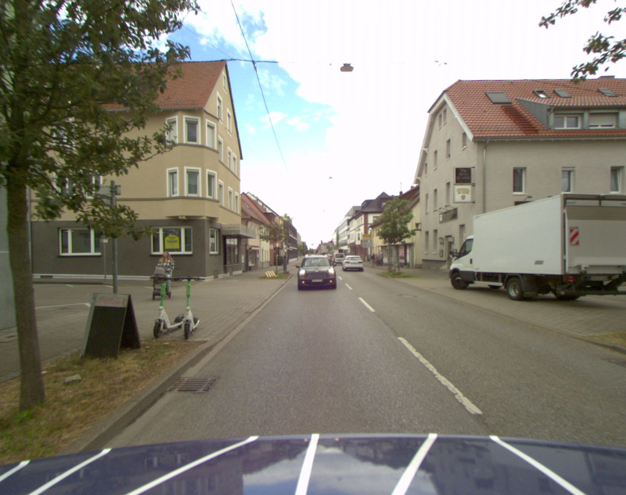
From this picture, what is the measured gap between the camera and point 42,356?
233 inches

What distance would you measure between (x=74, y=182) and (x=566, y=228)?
10485 mm

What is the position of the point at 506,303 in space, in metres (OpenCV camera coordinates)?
(6.47, 1.88, 11.51)

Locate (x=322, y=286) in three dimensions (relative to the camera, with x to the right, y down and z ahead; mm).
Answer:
(439, 1761, 15209)

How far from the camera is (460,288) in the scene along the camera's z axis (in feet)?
47.8

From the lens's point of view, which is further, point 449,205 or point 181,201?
point 449,205

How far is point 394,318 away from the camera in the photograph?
904cm

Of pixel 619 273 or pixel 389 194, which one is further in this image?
pixel 389 194

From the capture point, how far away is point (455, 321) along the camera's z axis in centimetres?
866

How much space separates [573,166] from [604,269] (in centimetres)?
1427

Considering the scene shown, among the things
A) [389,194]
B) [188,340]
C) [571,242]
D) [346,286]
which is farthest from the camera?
[389,194]

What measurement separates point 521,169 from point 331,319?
56.9 ft

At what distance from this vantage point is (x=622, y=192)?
792 inches

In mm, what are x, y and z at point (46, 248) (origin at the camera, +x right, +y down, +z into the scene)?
(-15496, 107, 20414)

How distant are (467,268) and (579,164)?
1208 cm

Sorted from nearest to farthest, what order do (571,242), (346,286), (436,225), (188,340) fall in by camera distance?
(188,340) → (571,242) → (346,286) → (436,225)

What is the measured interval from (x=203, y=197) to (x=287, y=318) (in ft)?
43.2

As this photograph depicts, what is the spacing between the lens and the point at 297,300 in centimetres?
1286

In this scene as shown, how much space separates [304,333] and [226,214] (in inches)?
742

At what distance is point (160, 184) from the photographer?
66.8 feet

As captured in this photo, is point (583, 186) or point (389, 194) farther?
point (389, 194)

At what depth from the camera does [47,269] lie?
67.0 ft

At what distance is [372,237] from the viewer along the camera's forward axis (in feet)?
185
